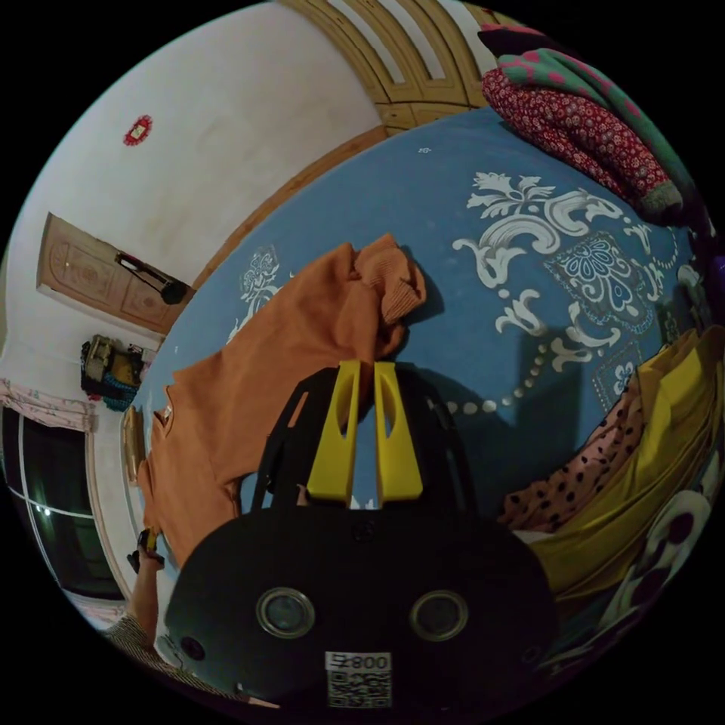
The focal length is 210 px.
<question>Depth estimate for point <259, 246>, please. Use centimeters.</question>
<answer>about 44.9 centimeters</answer>
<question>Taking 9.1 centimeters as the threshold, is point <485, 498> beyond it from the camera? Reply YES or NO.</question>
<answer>YES</answer>
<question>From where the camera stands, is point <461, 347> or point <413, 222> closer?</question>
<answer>point <461, 347></answer>
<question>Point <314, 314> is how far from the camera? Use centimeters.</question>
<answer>about 25.3 centimeters</answer>
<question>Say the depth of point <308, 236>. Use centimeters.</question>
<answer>about 36.2 centimeters</answer>
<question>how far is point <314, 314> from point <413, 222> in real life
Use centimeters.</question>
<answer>about 20.0 centimeters</answer>
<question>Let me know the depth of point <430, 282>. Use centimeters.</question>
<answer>about 23.5 centimeters</answer>
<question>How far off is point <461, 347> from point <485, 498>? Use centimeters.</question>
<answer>about 15.2 centimeters</answer>
